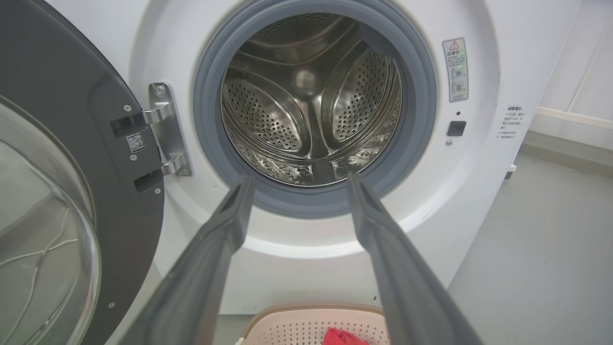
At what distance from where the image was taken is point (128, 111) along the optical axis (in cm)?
26.1

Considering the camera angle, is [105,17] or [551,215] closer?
[105,17]

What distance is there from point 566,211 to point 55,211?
4.692ft

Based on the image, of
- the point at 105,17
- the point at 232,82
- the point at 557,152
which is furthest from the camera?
the point at 557,152

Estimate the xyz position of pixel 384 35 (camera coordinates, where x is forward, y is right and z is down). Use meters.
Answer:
(0.283, 0.097, -0.159)

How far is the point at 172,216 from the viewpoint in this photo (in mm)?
392

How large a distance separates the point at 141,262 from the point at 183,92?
23.8 centimetres

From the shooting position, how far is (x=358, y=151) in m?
0.743

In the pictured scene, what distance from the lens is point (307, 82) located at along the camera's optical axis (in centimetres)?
68.2

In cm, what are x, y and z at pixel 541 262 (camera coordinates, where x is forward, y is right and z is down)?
(68.0, 72.1, 29.5)

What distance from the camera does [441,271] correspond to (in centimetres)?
48.1

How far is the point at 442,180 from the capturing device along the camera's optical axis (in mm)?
386

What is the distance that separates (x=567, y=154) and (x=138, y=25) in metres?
1.804

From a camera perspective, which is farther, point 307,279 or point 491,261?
point 491,261

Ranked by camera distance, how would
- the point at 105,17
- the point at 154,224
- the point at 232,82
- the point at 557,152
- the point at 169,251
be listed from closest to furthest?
the point at 105,17, the point at 154,224, the point at 169,251, the point at 232,82, the point at 557,152

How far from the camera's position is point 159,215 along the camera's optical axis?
325 mm

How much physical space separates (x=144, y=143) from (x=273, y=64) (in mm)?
460

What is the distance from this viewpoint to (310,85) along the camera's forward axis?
2.252ft

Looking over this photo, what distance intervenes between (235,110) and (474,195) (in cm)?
63.8

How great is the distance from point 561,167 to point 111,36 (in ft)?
5.826

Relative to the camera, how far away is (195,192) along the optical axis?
1.289 ft

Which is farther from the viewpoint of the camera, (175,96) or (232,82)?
(232,82)

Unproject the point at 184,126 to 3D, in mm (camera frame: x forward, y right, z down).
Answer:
(337, -173, -57)
